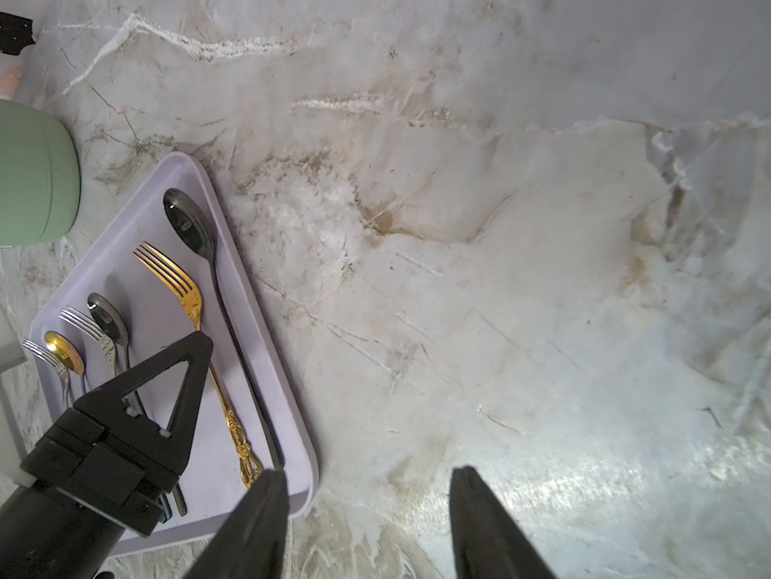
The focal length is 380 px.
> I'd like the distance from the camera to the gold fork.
12.3 inches
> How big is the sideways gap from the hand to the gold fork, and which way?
7.0 inches to the left
